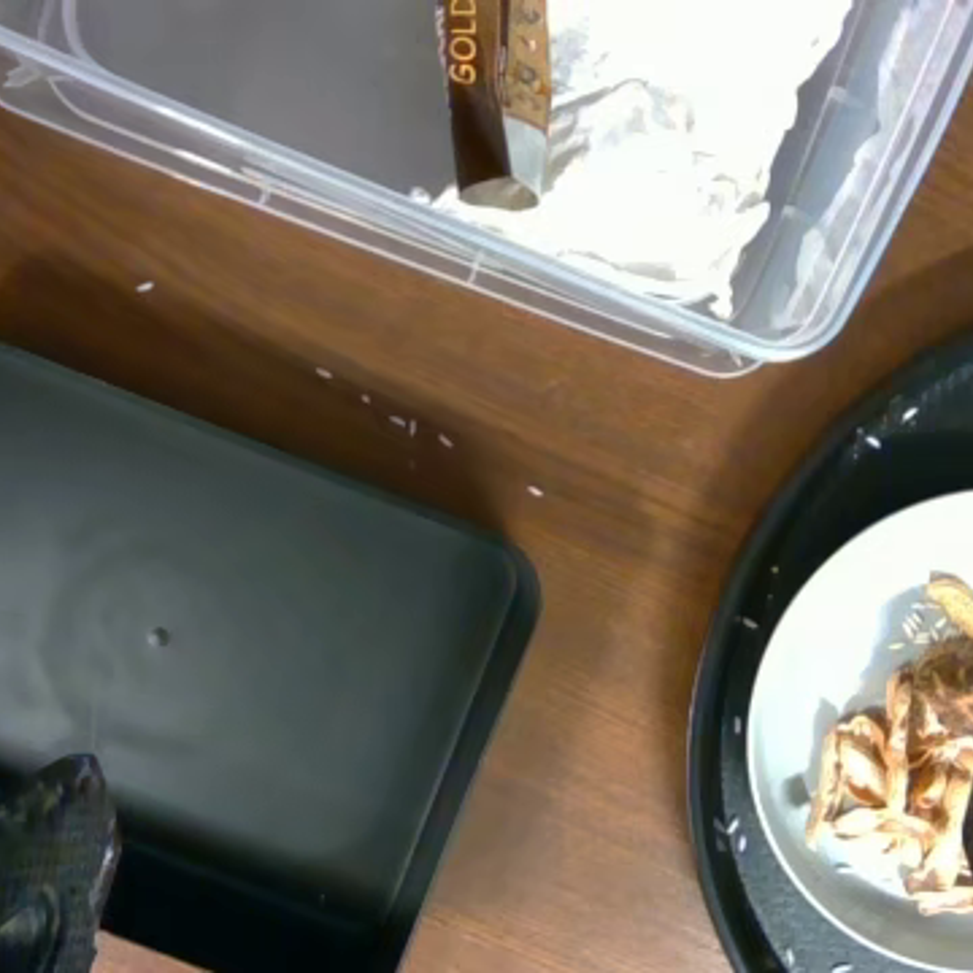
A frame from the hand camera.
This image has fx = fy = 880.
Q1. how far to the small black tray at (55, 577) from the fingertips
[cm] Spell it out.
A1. Thirty-two centimetres

